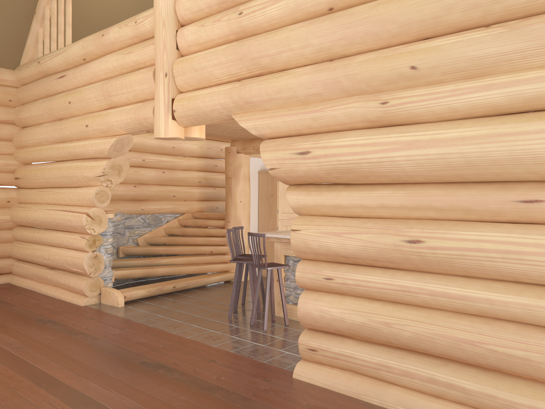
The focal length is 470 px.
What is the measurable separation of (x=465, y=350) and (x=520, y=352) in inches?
15.6

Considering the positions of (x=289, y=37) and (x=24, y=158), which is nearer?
(x=289, y=37)

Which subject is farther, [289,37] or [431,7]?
[289,37]

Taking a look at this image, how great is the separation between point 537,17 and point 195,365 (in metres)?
4.47

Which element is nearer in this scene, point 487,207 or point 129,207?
point 487,207

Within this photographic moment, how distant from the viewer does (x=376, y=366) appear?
4.24 metres

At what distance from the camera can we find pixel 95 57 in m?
7.83

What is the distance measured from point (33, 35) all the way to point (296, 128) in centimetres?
720

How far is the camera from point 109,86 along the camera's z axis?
284 inches

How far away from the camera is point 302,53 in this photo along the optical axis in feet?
15.9

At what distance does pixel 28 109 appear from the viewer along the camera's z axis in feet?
30.2

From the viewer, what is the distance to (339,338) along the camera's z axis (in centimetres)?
459

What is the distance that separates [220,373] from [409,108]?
3184 millimetres

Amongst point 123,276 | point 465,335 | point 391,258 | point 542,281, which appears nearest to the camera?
point 542,281

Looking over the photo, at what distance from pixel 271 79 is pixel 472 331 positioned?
3.15m

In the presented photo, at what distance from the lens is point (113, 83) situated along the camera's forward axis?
23.4 feet

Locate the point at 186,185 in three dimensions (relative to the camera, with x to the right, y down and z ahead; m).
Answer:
(-2.00, -0.44, 10.93)

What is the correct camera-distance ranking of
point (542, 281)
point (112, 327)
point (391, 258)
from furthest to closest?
point (112, 327)
point (391, 258)
point (542, 281)

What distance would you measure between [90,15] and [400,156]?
848cm

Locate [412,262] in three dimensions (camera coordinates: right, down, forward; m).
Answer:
(1.19, 0.49, 4.03)

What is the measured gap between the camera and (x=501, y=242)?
3533 millimetres

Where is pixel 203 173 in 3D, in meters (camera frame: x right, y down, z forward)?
(-1.64, -0.73, 11.21)

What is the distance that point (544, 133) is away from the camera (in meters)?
3.31
